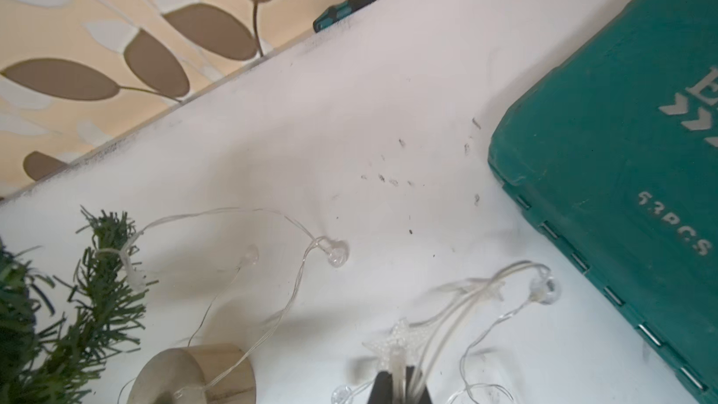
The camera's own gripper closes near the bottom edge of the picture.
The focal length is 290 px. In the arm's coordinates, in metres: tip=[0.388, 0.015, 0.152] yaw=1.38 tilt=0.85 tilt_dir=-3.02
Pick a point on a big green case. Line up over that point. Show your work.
Big green case: pixel (659, 180)
Going straight down, the gripper lands at: (394, 387)
Offset right in the image: about 0.126 m
Offset up in the image: about 0.092 m
Image right, in the arm's axes = (cos(yaw), sin(yaw)) = (cos(1.38), sin(1.38)) = (0.190, 0.982)
Image up, in the arm's axes = (-sin(yaw), cos(yaw)) = (-0.982, 0.190)
Move = offset right * image right + offset up * image up = 0.126 * (0.190, 0.982) + 0.092 * (-0.982, 0.190) = (-0.066, 0.141) m
Target = tip + move = (0.388, 0.015) + (-0.066, 0.141) = (0.322, 0.156) m
Distance to move = sqrt((-0.066)^2 + 0.141^2) = 0.156 m
Already lined up (within 0.02 m)? 0.156 >= 0.02, so no
